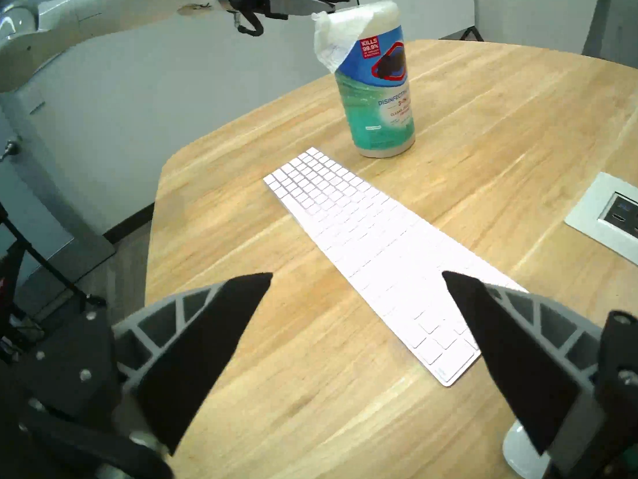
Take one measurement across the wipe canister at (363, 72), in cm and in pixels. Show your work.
True size: about 21.1 cm
Opposite edges: (353, 7), (377, 157)
Size in pixels = sqrt((377 - 353)^2 + (157 - 7)^2) = 152 px
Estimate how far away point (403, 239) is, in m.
0.320
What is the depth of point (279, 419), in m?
0.218
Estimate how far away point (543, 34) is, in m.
2.028
